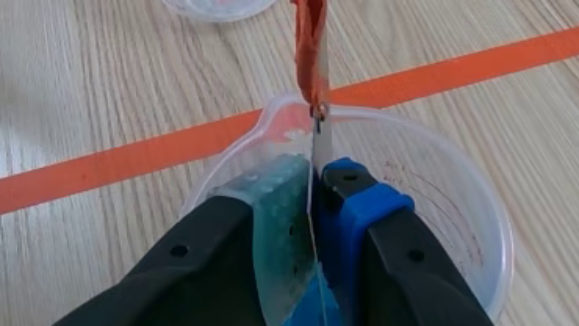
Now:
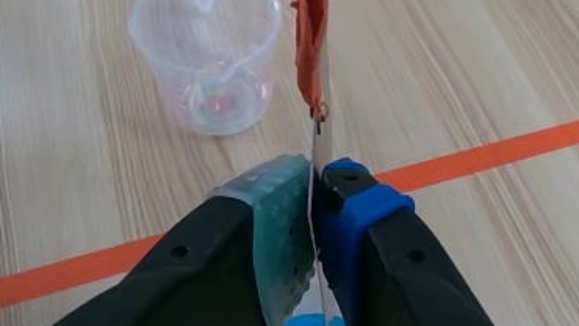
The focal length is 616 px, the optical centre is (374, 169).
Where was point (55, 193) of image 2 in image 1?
[6, 98]
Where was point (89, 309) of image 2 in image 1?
on the gripper
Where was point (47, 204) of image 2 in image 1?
out of view
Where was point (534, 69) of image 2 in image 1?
out of view
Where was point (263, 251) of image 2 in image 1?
on the gripper
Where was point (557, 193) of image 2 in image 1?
out of view
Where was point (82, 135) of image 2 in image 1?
[46, 32]
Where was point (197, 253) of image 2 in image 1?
on the gripper
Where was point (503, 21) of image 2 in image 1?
out of view
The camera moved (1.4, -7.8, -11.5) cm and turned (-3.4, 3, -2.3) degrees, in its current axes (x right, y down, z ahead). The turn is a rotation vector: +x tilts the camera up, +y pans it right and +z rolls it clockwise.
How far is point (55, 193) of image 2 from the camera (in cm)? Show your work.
In image 1: (6, 98)
Lens distortion: too large to triangulate
Depth ≈ 40.9 cm
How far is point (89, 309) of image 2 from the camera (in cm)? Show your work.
In image 1: it moves with the camera, so can't triangulate
Depth ≈ 7.5 cm
